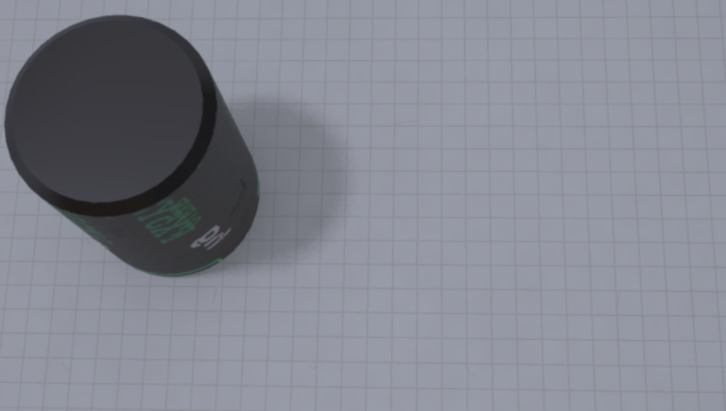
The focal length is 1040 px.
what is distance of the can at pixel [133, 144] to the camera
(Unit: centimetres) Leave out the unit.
35.0

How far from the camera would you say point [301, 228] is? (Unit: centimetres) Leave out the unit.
45.3

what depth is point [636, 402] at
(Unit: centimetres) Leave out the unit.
42.7

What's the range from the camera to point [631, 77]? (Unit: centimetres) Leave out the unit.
46.4

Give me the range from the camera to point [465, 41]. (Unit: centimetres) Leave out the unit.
47.3

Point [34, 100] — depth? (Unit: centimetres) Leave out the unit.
35.6

